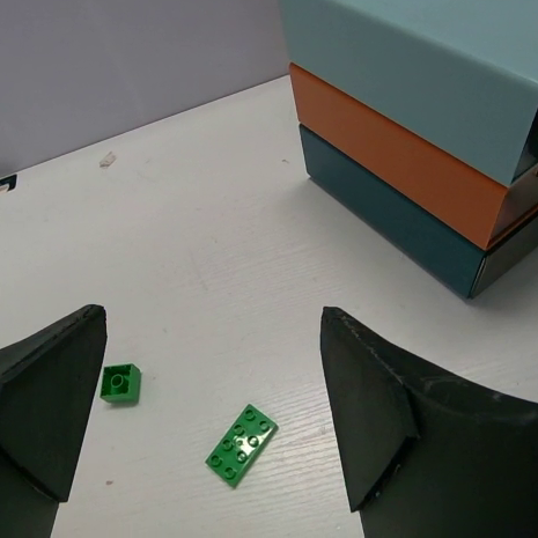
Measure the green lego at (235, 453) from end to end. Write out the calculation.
Real span ≈ 6.3 cm
Edges: (219, 476), (264, 415)
Apparent span = sqrt((264 - 219)^2 + (476 - 415)^2) = 76 px
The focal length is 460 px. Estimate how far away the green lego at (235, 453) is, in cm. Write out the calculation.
Distance = focal length * real span / apparent span = 460 * 6.3 / 76 = 38.1 cm
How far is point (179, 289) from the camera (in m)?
0.509
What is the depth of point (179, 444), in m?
0.414
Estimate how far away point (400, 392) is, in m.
0.080
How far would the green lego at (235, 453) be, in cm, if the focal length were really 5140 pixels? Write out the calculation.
Distance = focal length * real span / apparent span = 5140 * 6.3 / 76 = 426.1 cm
